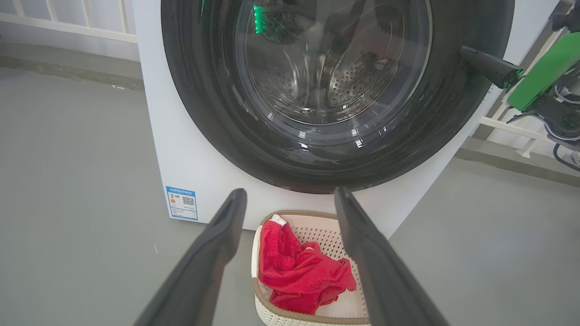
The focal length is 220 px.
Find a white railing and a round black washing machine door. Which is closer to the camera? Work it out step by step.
White railing: pixel (68, 27), depth ~ 104.4 cm
Round black washing machine door: pixel (218, 112), depth ~ 37.5 cm
Depths: 37.5 < 104.4
Answer: round black washing machine door
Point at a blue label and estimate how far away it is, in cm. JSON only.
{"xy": [181, 203], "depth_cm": 55.5}
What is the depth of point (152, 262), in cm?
51.8
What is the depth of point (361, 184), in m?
0.444
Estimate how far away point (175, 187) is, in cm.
52.2
